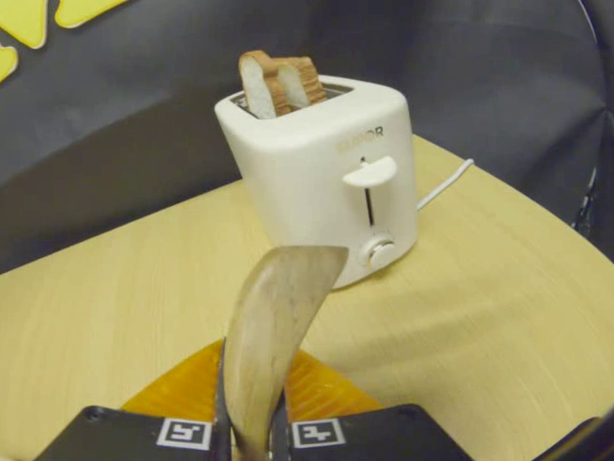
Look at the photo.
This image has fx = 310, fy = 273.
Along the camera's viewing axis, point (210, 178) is 442 mm out.
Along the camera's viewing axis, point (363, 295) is 253 mm out.
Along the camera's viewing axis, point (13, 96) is 250 mm out.
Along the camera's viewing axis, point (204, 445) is 58 mm out.
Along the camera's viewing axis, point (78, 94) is 288 mm out.
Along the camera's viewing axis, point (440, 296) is 234 mm out.
